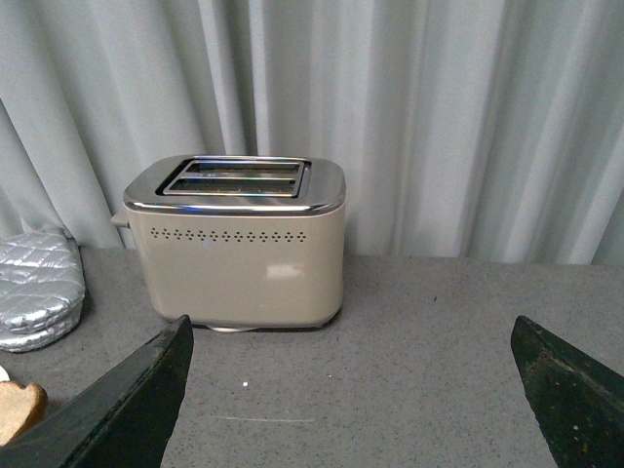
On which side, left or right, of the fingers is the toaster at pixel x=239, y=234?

left

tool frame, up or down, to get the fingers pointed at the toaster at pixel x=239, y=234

down

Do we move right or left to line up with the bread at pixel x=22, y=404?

left

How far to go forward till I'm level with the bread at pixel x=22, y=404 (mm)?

156

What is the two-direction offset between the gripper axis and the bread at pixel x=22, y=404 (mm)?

278 left, 244 down

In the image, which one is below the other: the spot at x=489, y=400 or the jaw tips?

the spot at x=489, y=400

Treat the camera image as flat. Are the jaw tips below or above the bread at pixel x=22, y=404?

above

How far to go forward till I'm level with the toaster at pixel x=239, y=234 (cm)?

28.1

